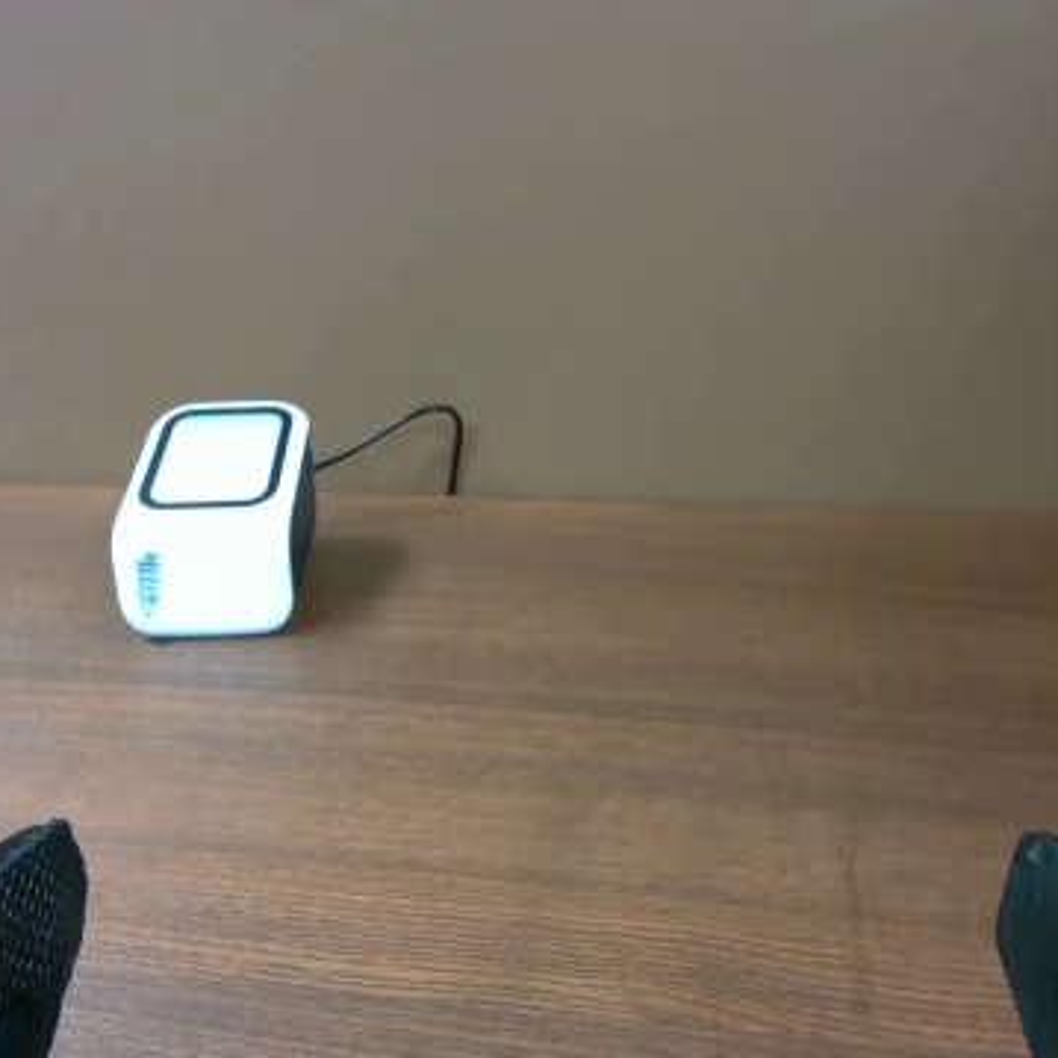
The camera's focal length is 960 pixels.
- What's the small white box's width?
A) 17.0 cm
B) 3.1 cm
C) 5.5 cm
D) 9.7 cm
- D
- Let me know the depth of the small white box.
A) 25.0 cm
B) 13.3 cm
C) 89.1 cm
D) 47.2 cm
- D
